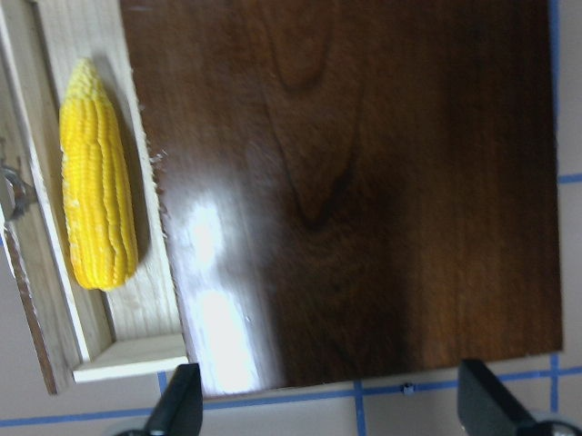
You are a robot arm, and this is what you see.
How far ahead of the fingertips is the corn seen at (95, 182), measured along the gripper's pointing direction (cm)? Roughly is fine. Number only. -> 17
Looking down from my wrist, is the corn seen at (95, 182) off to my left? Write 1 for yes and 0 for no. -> 1
